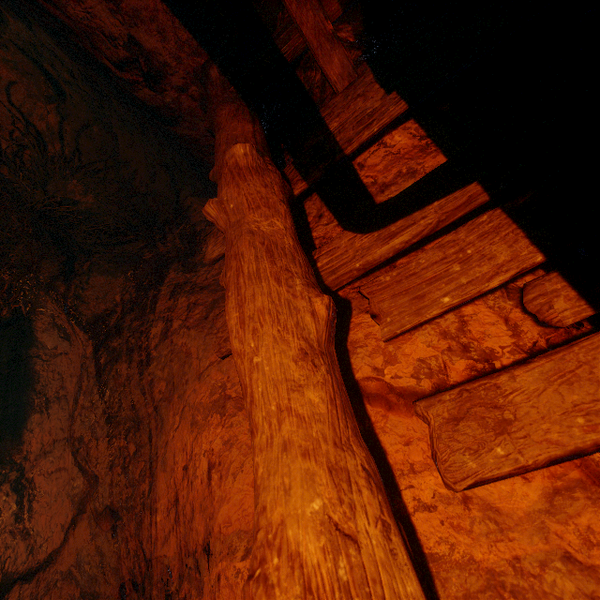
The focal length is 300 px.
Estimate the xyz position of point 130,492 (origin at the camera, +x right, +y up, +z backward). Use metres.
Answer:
(-1.20, -1.36, -2.12)

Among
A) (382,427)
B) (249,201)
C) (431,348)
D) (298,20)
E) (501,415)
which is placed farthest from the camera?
(298,20)

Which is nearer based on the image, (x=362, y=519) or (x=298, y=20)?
(x=362, y=519)

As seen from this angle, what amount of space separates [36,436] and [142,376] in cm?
187

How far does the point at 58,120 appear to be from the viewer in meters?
2.50

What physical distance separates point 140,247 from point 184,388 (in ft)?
6.24

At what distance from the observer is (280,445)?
790 mm

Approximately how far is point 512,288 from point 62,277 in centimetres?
360

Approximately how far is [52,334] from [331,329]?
361 centimetres

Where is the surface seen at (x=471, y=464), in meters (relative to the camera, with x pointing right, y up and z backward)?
(0.47, -0.46, -0.83)

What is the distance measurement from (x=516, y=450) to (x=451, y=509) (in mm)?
252

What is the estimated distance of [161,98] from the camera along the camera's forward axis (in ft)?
8.52

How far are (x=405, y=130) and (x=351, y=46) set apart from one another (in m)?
0.88

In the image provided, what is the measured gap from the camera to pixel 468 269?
1.02 metres

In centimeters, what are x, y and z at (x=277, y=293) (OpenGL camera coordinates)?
(-8, 2, -105)

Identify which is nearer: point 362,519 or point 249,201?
point 362,519

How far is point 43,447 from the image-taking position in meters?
3.06

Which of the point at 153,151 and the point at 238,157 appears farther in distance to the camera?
the point at 153,151

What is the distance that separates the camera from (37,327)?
329 cm

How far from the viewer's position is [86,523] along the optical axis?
91.0 inches

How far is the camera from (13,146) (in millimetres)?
2434

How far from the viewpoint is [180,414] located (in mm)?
1944

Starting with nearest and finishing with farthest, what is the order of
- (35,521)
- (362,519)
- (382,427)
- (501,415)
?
(362,519)
(501,415)
(382,427)
(35,521)
